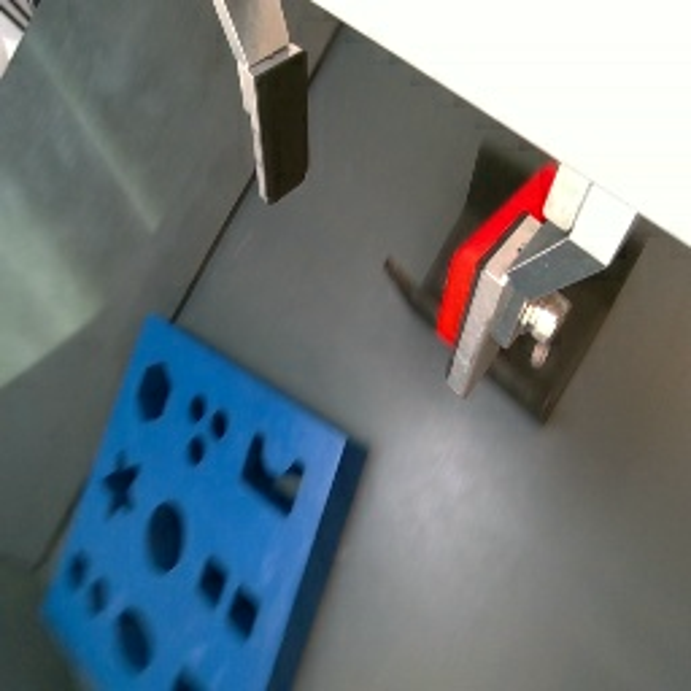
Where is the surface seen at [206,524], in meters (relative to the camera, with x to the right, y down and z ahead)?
(-0.103, 0.104, 0.332)

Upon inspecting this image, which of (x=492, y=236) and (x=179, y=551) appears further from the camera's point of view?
(x=179, y=551)

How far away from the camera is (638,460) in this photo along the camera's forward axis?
0.880 ft

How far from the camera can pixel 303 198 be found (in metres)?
0.416

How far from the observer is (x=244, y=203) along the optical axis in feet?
1.465

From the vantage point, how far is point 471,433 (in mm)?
313

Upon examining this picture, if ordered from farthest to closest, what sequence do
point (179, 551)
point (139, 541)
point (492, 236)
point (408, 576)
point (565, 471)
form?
point (179, 551)
point (139, 541)
point (408, 576)
point (565, 471)
point (492, 236)

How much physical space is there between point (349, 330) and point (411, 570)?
0.503ft

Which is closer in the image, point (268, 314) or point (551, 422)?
point (551, 422)

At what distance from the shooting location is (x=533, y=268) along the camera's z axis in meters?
0.096

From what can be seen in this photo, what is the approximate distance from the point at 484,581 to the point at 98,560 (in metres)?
0.324

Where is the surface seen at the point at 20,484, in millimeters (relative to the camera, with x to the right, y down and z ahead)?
(-335, 108, 441)

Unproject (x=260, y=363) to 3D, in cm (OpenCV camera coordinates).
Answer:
(-7.3, 1.0, 40.1)

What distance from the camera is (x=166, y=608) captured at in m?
0.333

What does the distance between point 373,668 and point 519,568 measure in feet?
0.391

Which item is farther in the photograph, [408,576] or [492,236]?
[408,576]

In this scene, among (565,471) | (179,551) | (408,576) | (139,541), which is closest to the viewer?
(565,471)

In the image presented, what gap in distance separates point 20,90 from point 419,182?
362 mm

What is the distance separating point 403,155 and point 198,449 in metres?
0.265

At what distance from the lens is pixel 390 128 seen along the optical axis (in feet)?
1.281

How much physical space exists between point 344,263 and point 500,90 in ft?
1.023

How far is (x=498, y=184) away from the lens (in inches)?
12.31

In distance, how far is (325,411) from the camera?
14.33 inches
